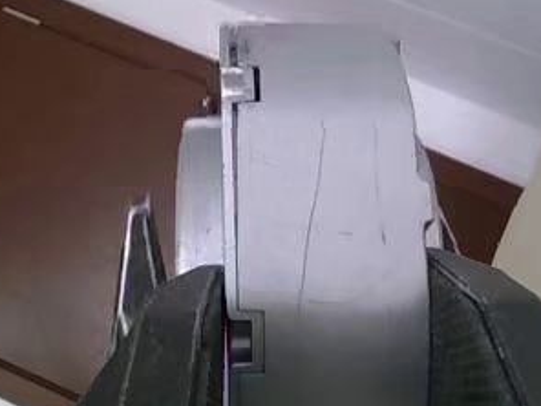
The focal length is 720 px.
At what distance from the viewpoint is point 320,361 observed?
3.54 inches

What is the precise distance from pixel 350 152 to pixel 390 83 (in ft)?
0.049

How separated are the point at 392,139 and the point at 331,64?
1.6 cm

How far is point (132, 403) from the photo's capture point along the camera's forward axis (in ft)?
0.222

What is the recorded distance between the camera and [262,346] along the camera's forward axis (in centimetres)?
8.9

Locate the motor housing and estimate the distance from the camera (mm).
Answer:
(320,306), 89 mm

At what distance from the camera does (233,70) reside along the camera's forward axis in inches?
4.11

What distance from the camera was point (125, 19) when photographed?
4.353 feet

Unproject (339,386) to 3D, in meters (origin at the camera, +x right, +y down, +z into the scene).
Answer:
(0.009, 0.023, 0.091)

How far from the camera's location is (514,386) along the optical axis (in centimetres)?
6.7

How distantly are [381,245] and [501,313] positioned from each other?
20 mm

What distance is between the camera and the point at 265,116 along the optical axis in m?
0.101

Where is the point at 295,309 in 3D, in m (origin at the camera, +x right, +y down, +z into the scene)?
(0.003, 0.013, 0.089)

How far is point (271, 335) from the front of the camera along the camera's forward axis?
0.293 feet

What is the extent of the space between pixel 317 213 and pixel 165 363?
31 millimetres
